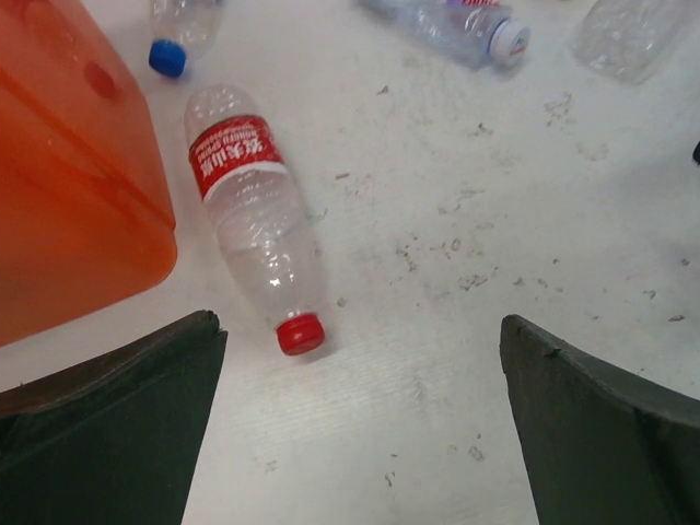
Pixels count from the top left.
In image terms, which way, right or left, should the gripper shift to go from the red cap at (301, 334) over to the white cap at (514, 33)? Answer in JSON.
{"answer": "right"}

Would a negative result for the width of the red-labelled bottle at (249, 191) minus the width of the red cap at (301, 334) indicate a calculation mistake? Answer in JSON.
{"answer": "yes"}

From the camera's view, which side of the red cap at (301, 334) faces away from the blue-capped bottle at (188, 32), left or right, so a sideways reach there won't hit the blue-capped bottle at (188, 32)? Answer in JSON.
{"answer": "right"}

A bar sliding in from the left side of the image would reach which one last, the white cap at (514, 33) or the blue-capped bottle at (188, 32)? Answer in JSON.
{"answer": "the white cap"}

